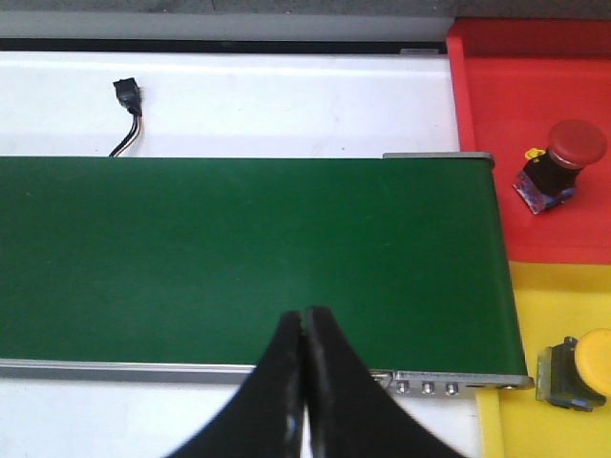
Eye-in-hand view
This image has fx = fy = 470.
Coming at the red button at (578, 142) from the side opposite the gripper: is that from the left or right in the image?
right
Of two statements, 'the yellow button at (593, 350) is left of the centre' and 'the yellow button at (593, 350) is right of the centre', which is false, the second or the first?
the first
